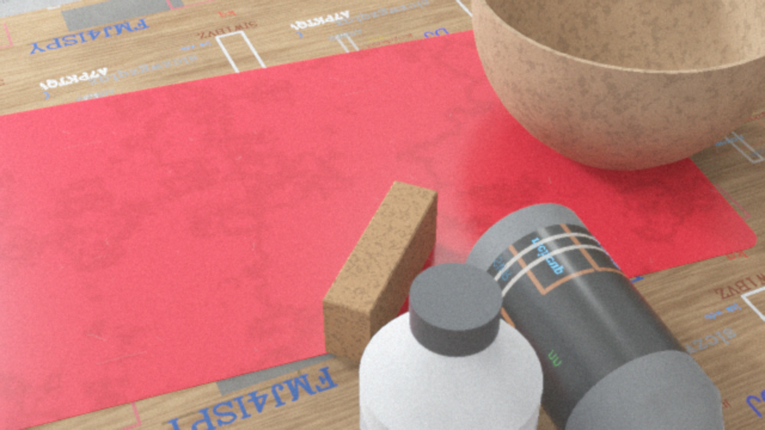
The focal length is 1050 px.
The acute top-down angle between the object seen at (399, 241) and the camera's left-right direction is 68°.
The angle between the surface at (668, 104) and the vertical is 5°.
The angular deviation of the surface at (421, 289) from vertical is 90°.
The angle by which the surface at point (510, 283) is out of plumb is 39°.
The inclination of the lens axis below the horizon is 42°.
